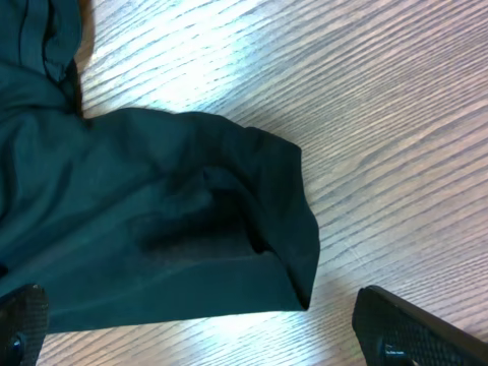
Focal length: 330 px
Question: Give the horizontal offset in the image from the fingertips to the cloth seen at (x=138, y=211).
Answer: 4.8 cm left

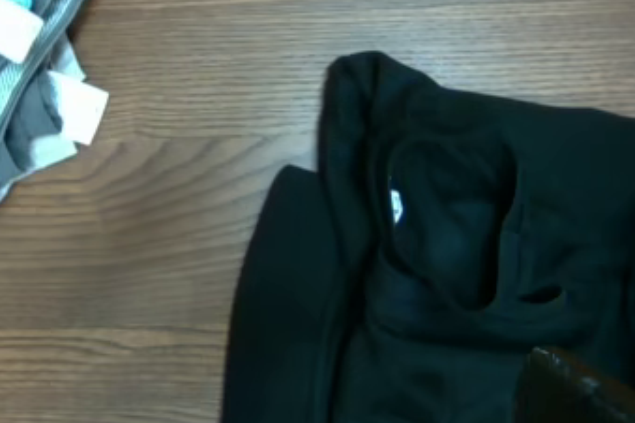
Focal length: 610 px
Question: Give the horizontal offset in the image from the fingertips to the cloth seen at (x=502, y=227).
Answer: 15.8 cm right

